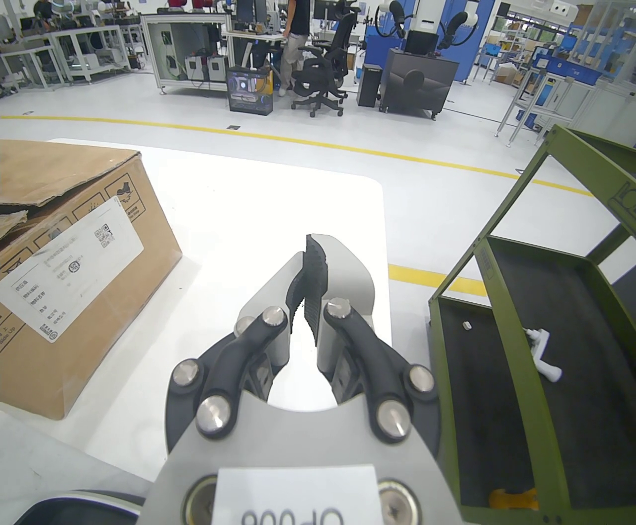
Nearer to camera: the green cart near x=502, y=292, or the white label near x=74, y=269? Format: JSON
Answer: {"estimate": "white label"}
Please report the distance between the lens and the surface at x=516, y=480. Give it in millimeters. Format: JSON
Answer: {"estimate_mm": 541}
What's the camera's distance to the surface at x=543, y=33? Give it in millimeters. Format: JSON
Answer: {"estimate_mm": 3860}
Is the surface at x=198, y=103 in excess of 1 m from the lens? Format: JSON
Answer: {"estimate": true}
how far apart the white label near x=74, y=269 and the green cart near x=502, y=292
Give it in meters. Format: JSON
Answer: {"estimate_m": 0.751}
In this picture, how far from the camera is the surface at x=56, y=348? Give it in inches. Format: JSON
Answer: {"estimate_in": 7.4}
